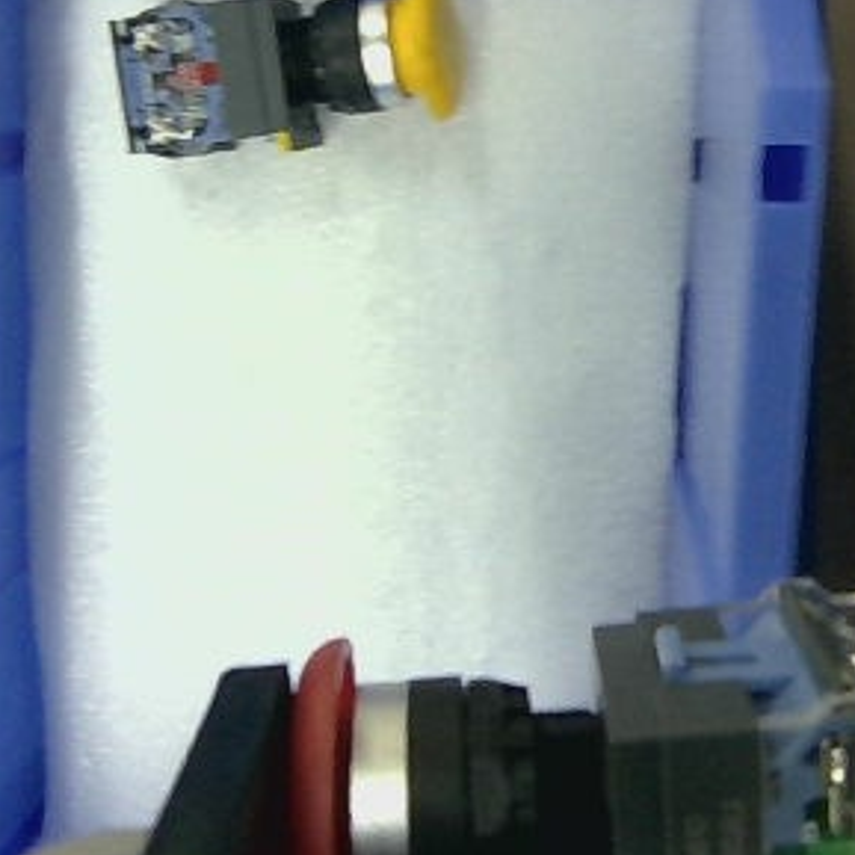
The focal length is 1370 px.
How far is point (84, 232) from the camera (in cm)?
35.4
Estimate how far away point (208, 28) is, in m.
0.322
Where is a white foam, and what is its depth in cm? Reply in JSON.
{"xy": [353, 377], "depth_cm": 35.2}
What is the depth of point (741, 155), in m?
0.263
